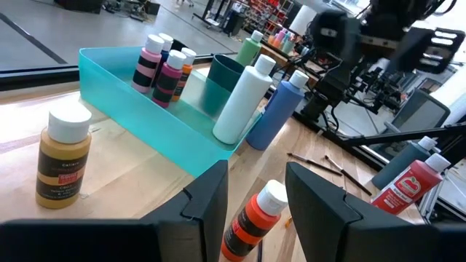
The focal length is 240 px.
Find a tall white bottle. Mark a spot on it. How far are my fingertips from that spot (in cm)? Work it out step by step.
Where the fingertips would meet: at (256, 174), depth ≈ 11.0 cm
Tall white bottle: at (240, 102), depth ≈ 39.2 cm
Ahead = object depth − fingertip depth = 39.2 − 11.0 = 28.2 cm
Right of the fingertips ≈ -0.1 cm
Down from the fingertips ≈ -6.9 cm
Total distance = √(ahead² + right² + down²) = √(28.2² + (-0.1)² + (-6.9)²) = 29.0 cm
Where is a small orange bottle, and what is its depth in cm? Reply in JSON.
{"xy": [254, 219], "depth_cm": 23.0}
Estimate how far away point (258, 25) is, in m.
3.403
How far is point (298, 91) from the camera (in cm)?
42.7
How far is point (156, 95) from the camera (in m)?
0.427
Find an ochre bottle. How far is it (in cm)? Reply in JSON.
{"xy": [64, 156], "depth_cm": 18.9}
